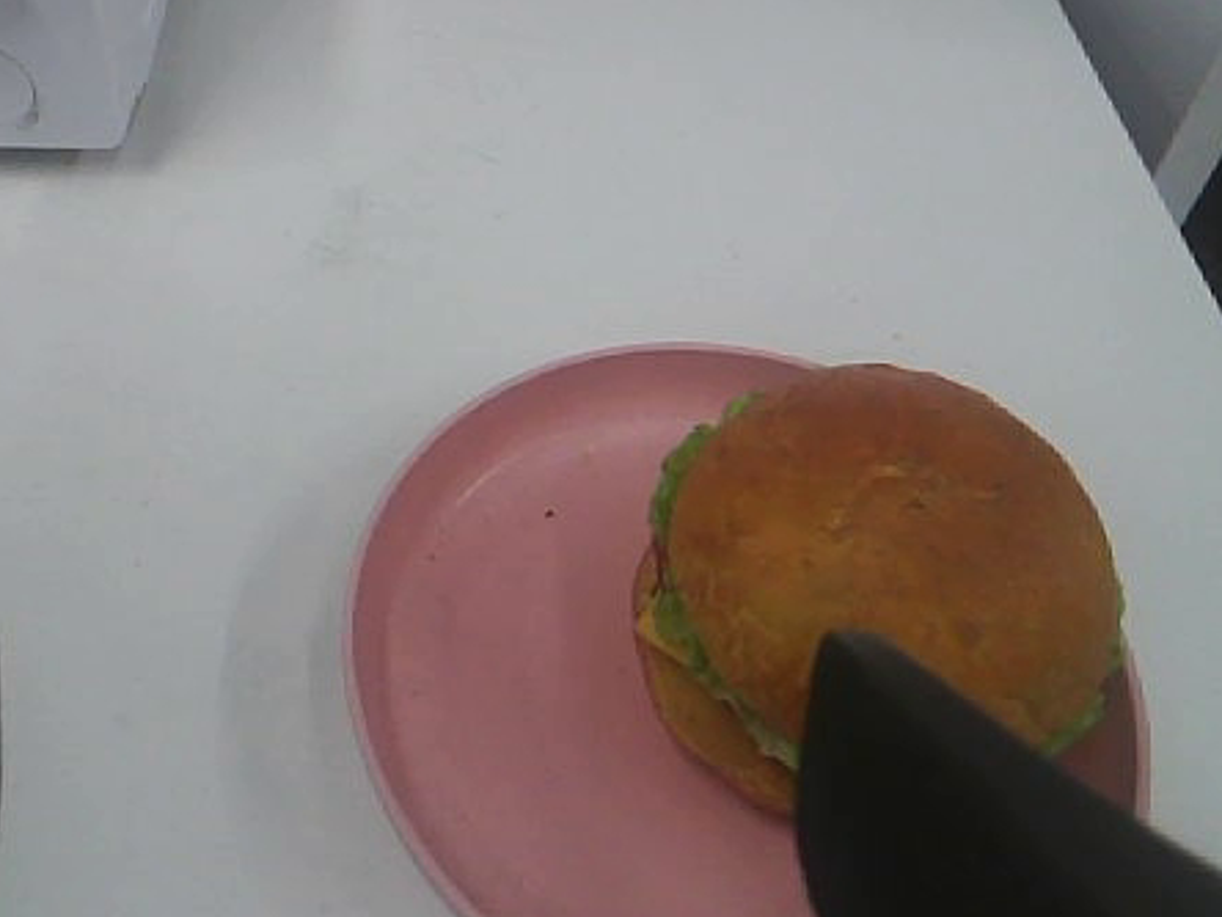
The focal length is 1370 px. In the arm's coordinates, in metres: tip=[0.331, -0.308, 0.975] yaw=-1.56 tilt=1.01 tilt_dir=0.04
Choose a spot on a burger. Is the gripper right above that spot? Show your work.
Burger: pixel (887, 568)
Where the gripper would land: below the image
Gap right in the image ≈ 0.099 m
Gap up in the image ≈ 0.095 m
Image right, in the arm's axes = (cos(yaw), sin(yaw)) = (cos(-1.56), sin(-1.56)) = (0.011, -1.000)
Image up, in the arm's axes = (-sin(yaw), cos(yaw)) = (1.000, 0.011)
Move = gap right × image right + gap up × image up = 0.099 × (0.011, -1.000) + 0.095 × (1.000, 0.011) = (0.096, -0.098) m
Goal = tip + move = (0.331, -0.308) + (0.096, -0.098) = (0.427, -0.406) m
Length of the move = √(0.096² + (-0.098)²) = 0.137 m
Lined up (within 0.02 m)? 0.137 ≥ 0.02, so no
